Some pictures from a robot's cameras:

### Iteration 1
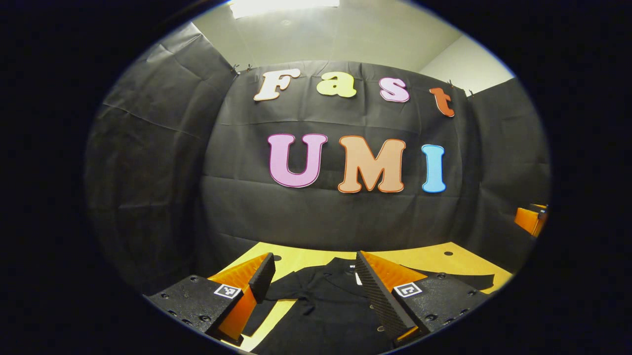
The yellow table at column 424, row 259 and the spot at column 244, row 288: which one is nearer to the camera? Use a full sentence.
Looking at the yellow table at column 424, row 259 and the spot at column 244, row 288, the camera sits closer to the spot at column 244, row 288.

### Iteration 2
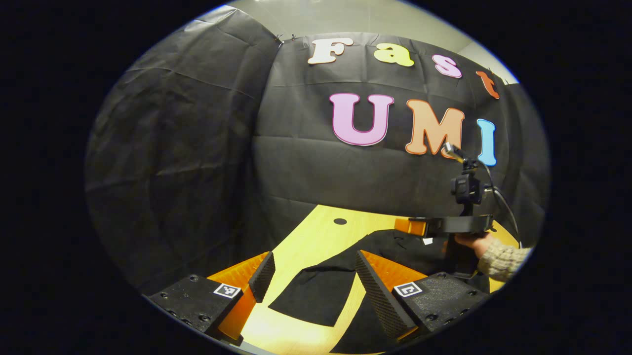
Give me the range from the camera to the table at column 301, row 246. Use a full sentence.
In this image, the depth of the table at column 301, row 246 is roughly 39.0 centimeters.
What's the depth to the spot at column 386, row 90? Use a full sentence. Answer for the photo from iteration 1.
The spot at column 386, row 90 sits 70.4 centimeters from the camera.
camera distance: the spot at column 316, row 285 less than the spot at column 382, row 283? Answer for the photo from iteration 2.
No.
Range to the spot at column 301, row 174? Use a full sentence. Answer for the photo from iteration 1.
From where the picture was taken, the spot at column 301, row 174 is about 73.3 centimeters away.
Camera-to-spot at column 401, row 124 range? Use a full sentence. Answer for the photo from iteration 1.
The spot at column 401, row 124 is at a depth of 69.1 centimeters.
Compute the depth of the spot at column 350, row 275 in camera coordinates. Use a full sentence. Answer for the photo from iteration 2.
Along the camera's viewing axis, the spot at column 350, row 275 is 28.4 centimeters out.
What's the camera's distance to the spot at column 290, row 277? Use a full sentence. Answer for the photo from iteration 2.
The spot at column 290, row 277 sits 27.2 centimeters from the camera.
